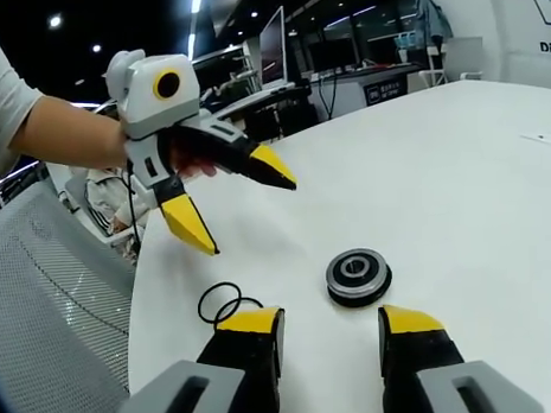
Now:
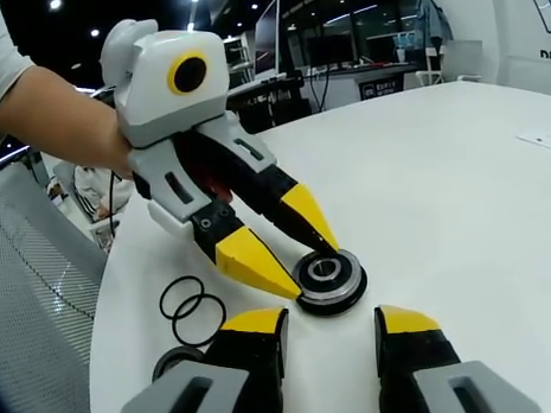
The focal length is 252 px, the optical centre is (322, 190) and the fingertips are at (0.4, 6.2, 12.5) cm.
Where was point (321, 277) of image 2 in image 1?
[352, 274]
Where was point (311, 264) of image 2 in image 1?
[343, 262]
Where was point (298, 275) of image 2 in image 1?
[332, 273]
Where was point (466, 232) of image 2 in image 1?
[474, 229]
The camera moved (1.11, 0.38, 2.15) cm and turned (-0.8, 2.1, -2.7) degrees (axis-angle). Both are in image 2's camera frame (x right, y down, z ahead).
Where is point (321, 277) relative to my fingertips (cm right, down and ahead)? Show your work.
Same point in image 1: (352, 274)
Lens distortion: small
Corrected for the turn = (352, 274) rotated by (0.8, -2.1, 2.7) degrees = (339, 271)
Shift in x = 339 - 321 = 18 px
Pixels from centre = 339 - 322 = 17 px
Depth = (focal length × move right - pixels from centre × move ahead) / shift = (252 × 1.11 - 17 × 2.15) / 18 = (279.72 - 36.55) / 18 = 243.17 / 18 = 13.5 cm
Right of the camera = (x - centre x) × depth / focal length = (321 - 322) × 13.5 / 252 = -0.1 cm
Down from the camera = (y - centre y) × depth / focal length = (277 - 190) × 13.5 / 252 = 4.7 cm
Offset = (right, down, depth) - fingertips = (-0.1, 4.7, 13.5) - (0.4, 6.2, 12.5) = (-0.5, -1.5, 1.0) cm
Between the fingers? maybe
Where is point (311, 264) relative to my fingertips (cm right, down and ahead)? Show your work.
Same point in image 1: (343, 262)
Lens distortion: too large to triangulate
Depth ≈ 14.5 cm
Right of the camera = (x - centre x) × depth / focal length = (311 - 322) × 14.5 / 252 = -0.6 cm
Down from the camera = (y - centre y) × depth / focal length = (264 - 190) × 14.5 / 252 = 4.3 cm
Offset = (right, down, depth) - fingertips = (-0.6, 4.3, 14.5) - (0.4, 6.2, 12.5) = (-1.0, -1.9, 2.0) cm
Between the fingers? no
